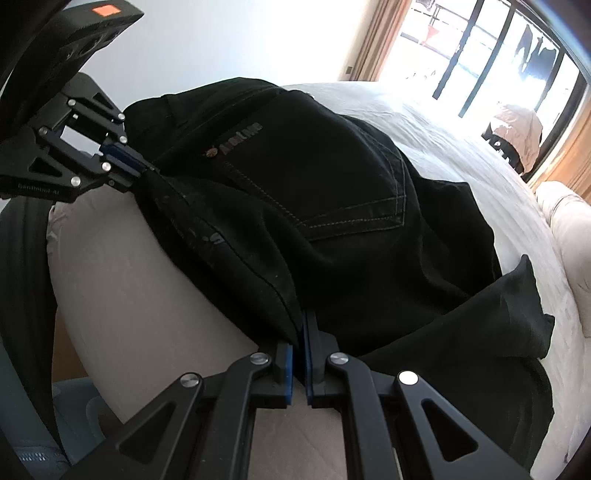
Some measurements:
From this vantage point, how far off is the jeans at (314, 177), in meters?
0.14 m
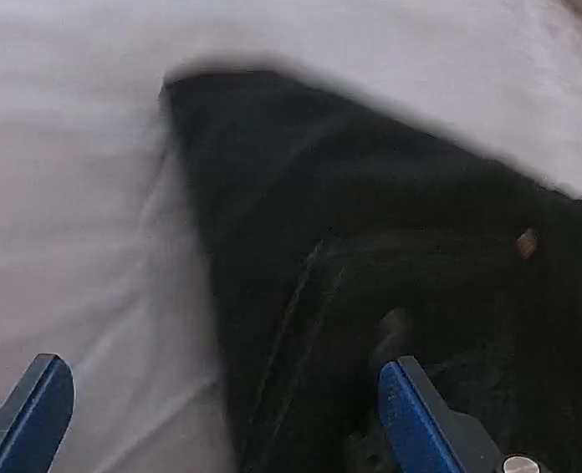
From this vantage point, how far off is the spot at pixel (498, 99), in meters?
0.37 m
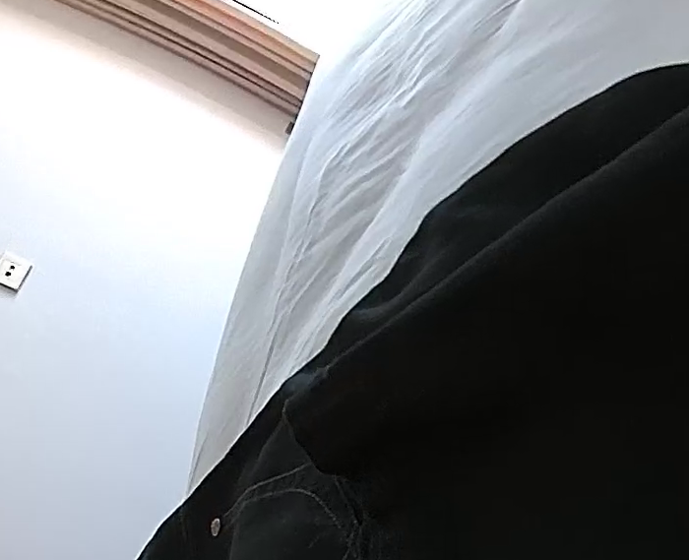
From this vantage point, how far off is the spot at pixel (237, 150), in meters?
2.26 m
